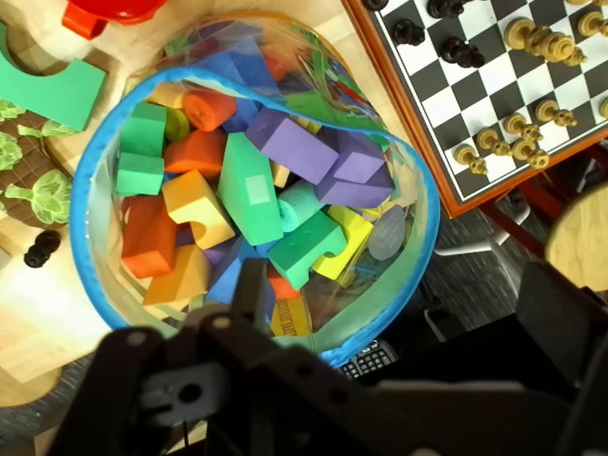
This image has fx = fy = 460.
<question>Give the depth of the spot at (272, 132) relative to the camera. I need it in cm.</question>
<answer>The camera is 38.6cm from the spot at (272, 132).</answer>
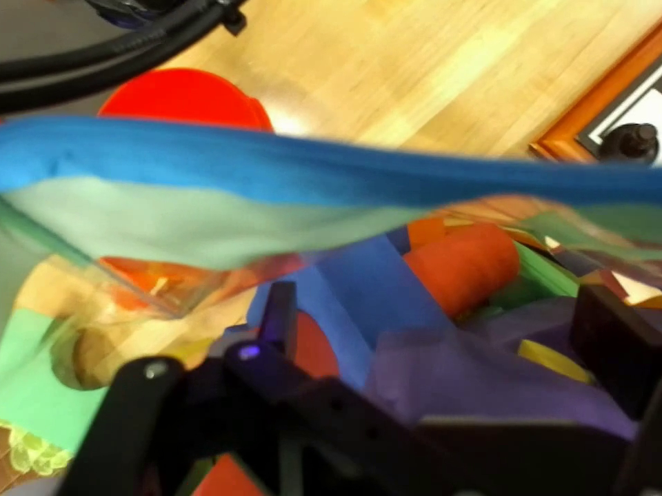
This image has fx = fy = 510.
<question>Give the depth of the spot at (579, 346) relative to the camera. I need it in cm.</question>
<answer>The camera is 15.5cm from the spot at (579, 346).</answer>
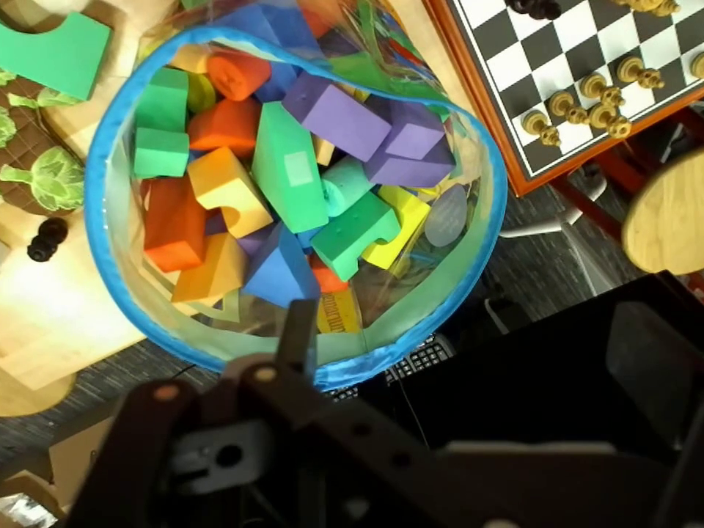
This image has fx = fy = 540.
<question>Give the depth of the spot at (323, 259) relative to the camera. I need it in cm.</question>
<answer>The camera is 49.5cm from the spot at (323, 259).</answer>
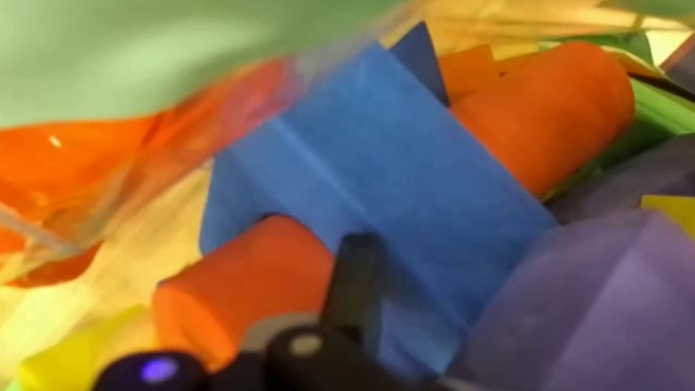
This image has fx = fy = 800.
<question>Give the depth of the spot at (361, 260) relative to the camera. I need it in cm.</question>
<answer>The camera is 14.4cm from the spot at (361, 260).</answer>
